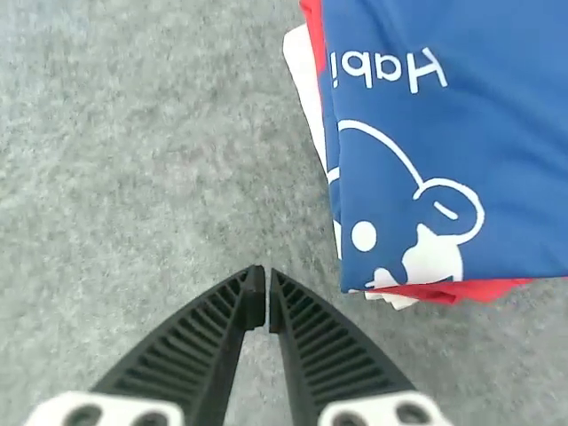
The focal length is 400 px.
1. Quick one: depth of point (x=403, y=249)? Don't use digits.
One hundred sixty-seven millimetres
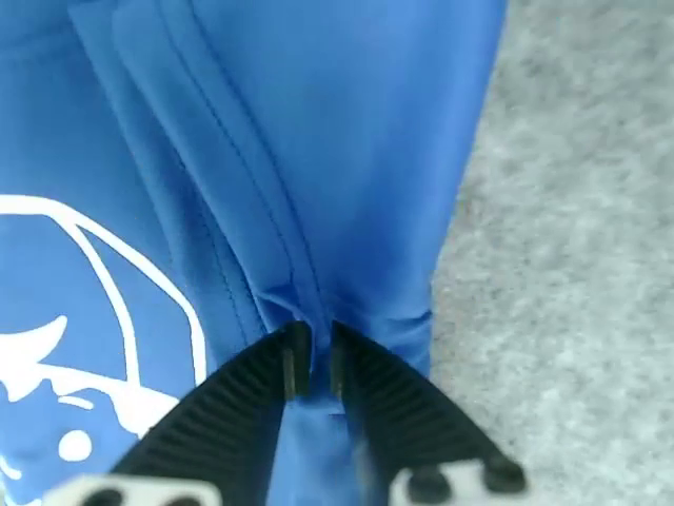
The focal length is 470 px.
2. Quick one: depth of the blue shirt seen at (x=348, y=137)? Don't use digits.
One hundred nineteen millimetres
